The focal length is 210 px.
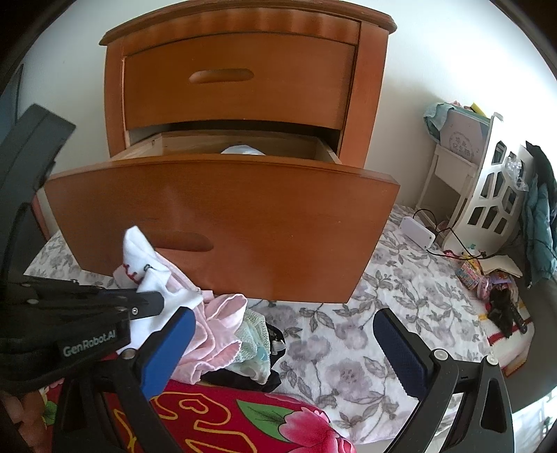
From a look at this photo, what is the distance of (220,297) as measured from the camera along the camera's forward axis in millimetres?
209

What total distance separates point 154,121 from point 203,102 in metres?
0.095

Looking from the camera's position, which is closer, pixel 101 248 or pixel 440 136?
pixel 101 248

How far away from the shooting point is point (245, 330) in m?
0.201

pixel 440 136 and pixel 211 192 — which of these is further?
pixel 440 136

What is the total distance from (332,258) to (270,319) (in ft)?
0.649

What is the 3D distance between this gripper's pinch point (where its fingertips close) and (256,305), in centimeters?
23.9

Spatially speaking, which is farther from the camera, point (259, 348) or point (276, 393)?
point (276, 393)

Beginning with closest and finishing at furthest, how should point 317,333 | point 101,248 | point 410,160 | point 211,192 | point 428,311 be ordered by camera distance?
point 211,192 < point 101,248 < point 317,333 < point 428,311 < point 410,160

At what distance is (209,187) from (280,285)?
115 mm

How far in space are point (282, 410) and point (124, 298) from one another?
0.137m

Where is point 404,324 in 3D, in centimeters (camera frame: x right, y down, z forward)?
(23.2, 15.0, 33.9)

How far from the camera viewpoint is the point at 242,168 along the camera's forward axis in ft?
0.443

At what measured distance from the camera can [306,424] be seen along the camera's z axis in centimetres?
11.4

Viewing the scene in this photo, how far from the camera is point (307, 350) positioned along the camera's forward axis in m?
0.297

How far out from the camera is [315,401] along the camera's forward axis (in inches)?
9.13

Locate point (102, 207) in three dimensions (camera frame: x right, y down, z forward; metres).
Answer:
(-0.172, -0.036, 0.149)

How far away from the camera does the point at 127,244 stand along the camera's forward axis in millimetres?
138

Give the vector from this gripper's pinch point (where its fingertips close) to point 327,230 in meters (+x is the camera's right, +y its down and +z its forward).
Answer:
(0.034, -0.048, 0.036)

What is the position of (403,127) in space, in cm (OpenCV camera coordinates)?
(42.1, -40.6, 56.9)

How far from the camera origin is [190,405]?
0.342ft

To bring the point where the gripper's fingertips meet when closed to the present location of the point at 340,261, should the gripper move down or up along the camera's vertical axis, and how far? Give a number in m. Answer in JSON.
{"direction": "up", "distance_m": 0.022}

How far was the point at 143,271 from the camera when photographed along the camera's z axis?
0.146 m

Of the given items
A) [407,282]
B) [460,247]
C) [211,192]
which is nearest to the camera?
[211,192]

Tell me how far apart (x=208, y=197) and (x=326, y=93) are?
244mm

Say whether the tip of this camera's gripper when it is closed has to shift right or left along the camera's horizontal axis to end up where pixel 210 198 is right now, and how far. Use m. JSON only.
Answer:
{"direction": "left", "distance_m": 0.054}

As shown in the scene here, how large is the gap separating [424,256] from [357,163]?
37.3cm
